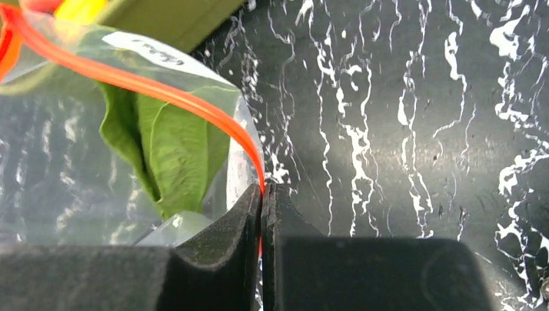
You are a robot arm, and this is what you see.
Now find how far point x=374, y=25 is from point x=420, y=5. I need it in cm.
5.5cm or so.
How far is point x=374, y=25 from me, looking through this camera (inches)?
Estimated at 15.6in.
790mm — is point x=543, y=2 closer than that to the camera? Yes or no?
yes
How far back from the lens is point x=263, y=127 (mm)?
I'd estimate 428mm.
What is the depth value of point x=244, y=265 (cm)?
Point x=244, y=265 sits about 8.8cm away.
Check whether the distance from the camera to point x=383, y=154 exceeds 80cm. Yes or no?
no
